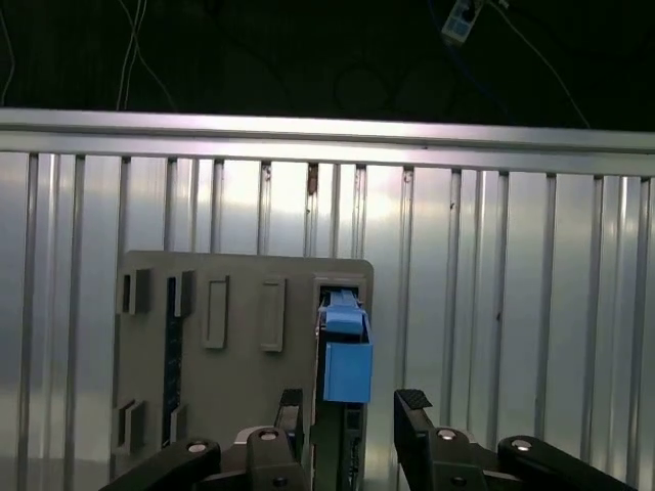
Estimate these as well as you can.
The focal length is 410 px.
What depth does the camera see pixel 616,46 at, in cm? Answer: 116.8 cm
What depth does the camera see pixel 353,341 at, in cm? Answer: 18.3 cm
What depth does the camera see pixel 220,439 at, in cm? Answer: 33.5 cm
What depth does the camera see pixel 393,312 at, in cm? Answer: 34.2 cm
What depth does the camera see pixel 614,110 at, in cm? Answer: 117.0 cm
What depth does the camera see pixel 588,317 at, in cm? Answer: 34.1 cm
